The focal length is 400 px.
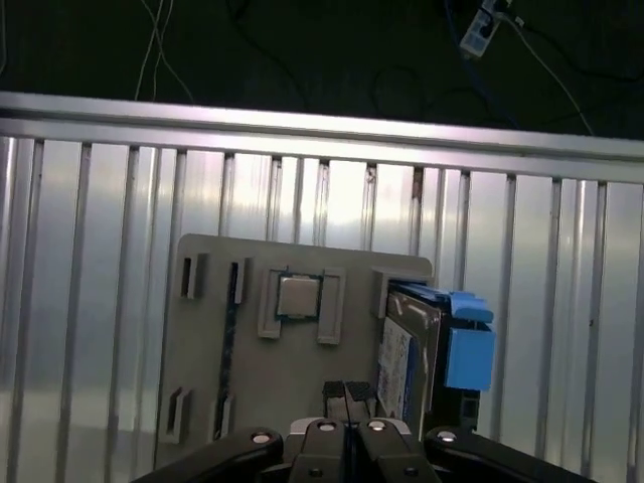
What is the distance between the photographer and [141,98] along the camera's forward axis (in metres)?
1.178

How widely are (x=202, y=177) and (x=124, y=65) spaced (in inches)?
42.76

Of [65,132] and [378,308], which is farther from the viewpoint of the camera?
[65,132]

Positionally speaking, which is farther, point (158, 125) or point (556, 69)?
point (556, 69)

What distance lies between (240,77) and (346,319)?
105.4 centimetres

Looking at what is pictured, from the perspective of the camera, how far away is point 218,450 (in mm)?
102

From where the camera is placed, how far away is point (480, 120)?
3.908 feet

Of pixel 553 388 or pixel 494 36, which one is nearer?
pixel 553 388

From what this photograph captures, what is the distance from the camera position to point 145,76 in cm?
118.0

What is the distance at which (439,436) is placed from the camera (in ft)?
0.361

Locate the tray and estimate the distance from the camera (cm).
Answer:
(212, 342), 32.4 cm

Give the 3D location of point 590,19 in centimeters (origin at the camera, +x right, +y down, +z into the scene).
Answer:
(82.4, -68.9, 120.3)

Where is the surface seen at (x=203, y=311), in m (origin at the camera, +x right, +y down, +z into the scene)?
(-0.094, 0.053, 0.325)

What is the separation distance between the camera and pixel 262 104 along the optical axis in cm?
118.1

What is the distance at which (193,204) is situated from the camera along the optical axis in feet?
1.098

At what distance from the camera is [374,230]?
1.102ft

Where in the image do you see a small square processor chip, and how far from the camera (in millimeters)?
(300, 296), 316 millimeters

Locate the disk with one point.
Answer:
[401,362]

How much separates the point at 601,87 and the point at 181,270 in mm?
1413

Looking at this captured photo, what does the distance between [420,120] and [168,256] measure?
3.379 feet
